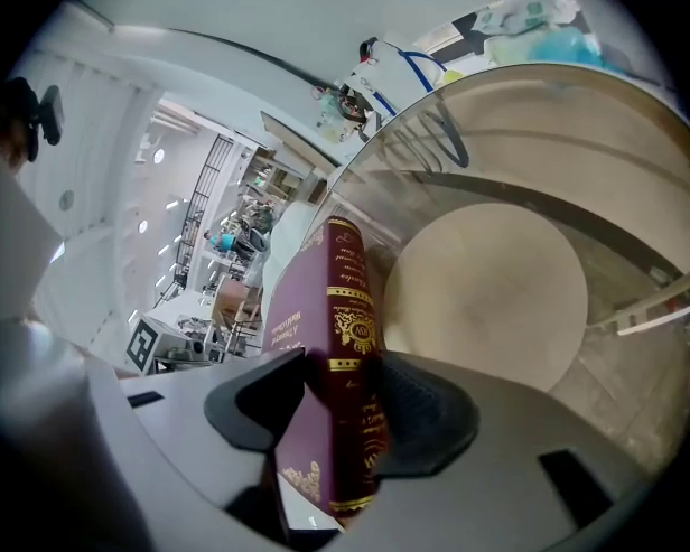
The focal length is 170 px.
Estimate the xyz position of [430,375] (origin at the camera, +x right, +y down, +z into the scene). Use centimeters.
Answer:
(3.8, 4.5, 6.5)

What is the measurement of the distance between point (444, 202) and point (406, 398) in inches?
19.82

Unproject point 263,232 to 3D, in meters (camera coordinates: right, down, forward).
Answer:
(-1.410, -0.750, 2.710)

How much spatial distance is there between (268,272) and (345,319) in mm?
1022

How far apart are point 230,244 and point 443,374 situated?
209.10 inches

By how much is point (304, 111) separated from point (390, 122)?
92.2cm

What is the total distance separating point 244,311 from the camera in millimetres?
2509

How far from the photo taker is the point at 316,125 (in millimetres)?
821

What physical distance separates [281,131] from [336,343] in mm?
1810

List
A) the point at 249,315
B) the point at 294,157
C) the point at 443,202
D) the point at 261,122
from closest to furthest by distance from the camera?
the point at 443,202, the point at 261,122, the point at 294,157, the point at 249,315

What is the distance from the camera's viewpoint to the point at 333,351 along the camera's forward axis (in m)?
0.10

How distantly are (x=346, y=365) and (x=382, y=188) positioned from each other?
423 mm

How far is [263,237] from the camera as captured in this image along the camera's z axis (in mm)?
2644

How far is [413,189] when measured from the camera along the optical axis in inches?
15.98

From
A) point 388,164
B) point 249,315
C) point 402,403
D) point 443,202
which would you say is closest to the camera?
point 402,403

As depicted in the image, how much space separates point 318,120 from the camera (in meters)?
0.80

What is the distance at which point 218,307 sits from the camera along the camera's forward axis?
2.11m

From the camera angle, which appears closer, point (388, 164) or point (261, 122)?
point (388, 164)

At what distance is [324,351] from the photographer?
0.10 metres

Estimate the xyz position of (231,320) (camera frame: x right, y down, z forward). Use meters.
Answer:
(-1.584, 0.642, 2.079)

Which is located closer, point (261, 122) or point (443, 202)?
point (443, 202)

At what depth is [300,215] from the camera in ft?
2.13

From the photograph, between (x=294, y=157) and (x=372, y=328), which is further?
(x=294, y=157)
